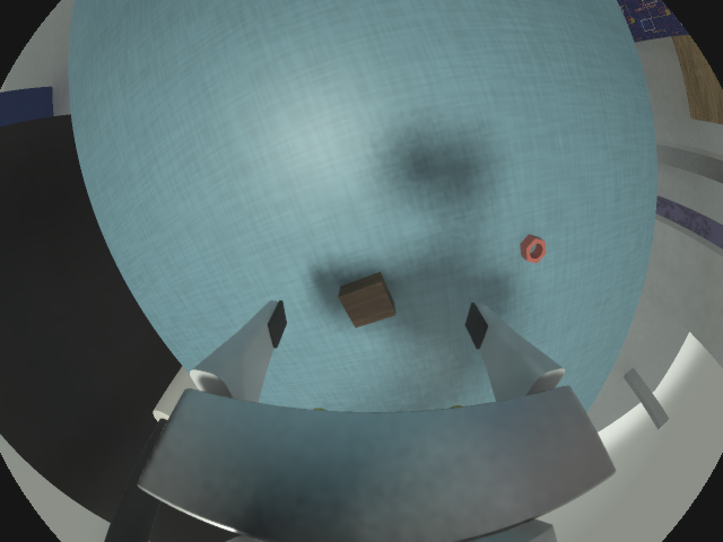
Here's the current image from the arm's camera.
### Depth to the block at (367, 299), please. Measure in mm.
About 149 millimeters.

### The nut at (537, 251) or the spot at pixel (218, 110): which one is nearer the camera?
The spot at pixel (218, 110).

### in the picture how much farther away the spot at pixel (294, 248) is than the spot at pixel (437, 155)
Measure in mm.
About 28 millimeters.

